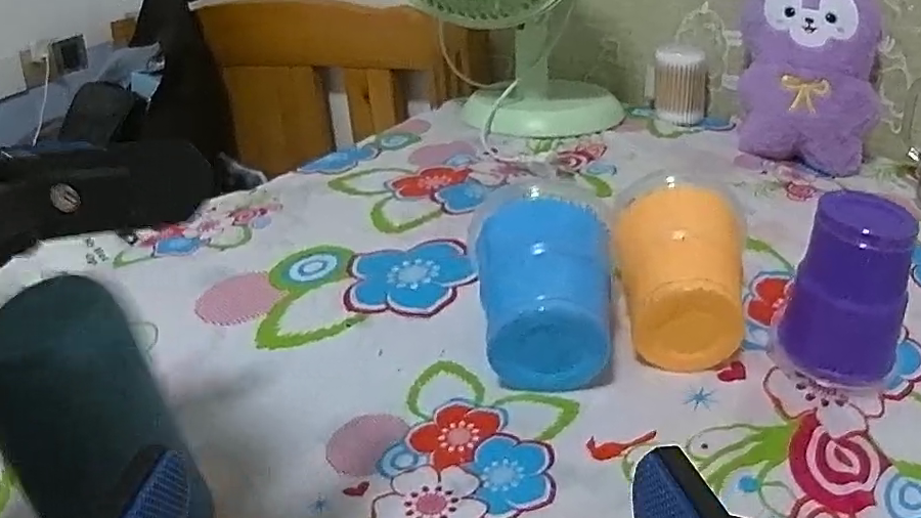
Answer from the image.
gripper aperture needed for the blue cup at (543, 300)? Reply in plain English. 2.3 in
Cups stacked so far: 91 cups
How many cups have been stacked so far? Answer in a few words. 91 cups
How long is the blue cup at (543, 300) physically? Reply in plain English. It measures roughly 3.6 in.
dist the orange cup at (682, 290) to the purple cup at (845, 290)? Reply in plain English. My estimate is 3.2 in.
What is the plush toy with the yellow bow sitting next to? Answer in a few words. A container of cotton swabs
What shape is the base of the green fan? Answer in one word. Round
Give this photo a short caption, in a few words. Colourful cups on a flowery tablecloth
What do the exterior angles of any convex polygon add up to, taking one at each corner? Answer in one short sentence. They add up to 360 degrees.
